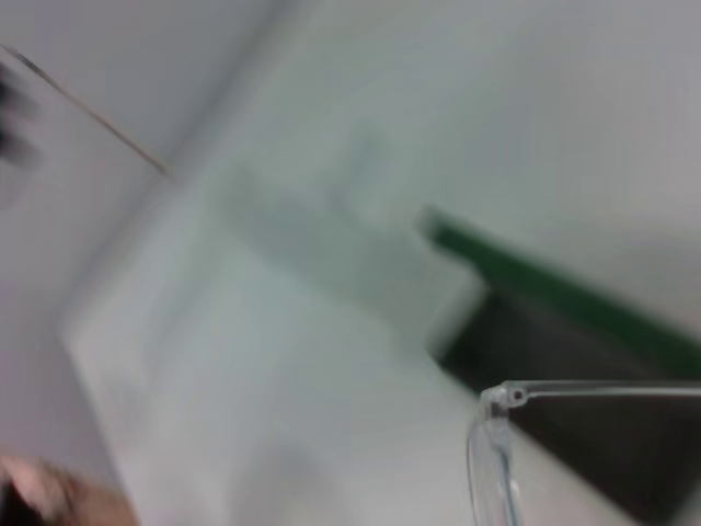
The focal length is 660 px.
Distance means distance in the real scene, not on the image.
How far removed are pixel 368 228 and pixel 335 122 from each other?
16.0 cm

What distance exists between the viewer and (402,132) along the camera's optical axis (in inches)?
22.80

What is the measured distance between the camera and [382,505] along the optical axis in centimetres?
40.1

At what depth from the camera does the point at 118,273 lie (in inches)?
29.30

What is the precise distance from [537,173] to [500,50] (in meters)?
0.147

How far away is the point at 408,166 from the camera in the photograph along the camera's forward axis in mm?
551

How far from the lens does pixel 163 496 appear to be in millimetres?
514

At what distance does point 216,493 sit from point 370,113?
358 millimetres

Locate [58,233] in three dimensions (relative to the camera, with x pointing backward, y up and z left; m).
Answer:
(-0.698, 0.032, 0.312)

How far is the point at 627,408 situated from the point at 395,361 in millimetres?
161

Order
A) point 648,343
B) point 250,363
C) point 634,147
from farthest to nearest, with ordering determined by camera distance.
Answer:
point 250,363
point 634,147
point 648,343

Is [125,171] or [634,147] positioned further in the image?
[125,171]

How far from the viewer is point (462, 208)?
487 mm

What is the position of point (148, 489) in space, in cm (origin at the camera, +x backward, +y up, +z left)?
(-52.8, -17.7, 16.5)

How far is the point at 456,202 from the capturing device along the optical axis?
495 mm

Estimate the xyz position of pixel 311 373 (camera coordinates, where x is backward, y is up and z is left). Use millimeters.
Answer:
(-501, -82, 35)

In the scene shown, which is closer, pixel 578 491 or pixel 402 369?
pixel 578 491

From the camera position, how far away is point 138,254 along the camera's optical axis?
747 millimetres

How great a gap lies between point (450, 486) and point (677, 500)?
0.122m

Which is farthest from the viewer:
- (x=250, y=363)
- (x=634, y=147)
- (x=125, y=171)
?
(x=125, y=171)

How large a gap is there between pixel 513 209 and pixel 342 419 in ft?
0.609

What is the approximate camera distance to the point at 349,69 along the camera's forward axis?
69.0 cm

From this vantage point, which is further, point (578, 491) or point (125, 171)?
point (125, 171)
